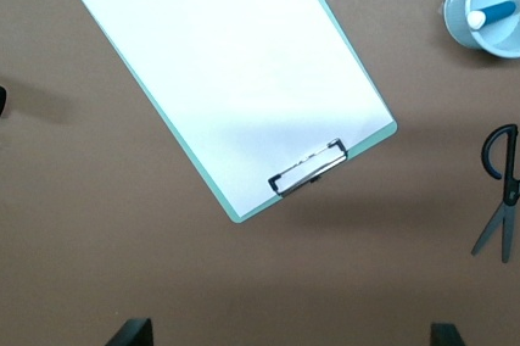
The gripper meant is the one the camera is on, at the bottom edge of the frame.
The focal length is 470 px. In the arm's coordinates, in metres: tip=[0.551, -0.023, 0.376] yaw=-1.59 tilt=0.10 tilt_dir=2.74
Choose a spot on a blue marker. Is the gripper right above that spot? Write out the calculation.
Blue marker: pixel (498, 11)
Spot straight below the gripper: (326, 147)
Error right in the image ≈ 0.162 m
Error up in the image ≈ 0.138 m
Image right, in the arm's axes = (cos(yaw), sin(yaw)) = (cos(-1.59), sin(-1.59)) = (-0.019, -1.000)
Image up, in the arm's axes = (-sin(yaw), cos(yaw)) = (1.000, -0.019)
Move = error right × image right + error up × image up = 0.162 × (-0.019, -1.000) + 0.138 × (1.000, -0.019) = (0.135, -0.165) m
Goal = tip + move = (0.551, -0.023) + (0.135, -0.165) = (0.686, -0.188) m
Distance to move = √(0.135² + (-0.165)²) = 0.213 m
Lined up (within 0.02 m)? 0.213 ≥ 0.02, so no
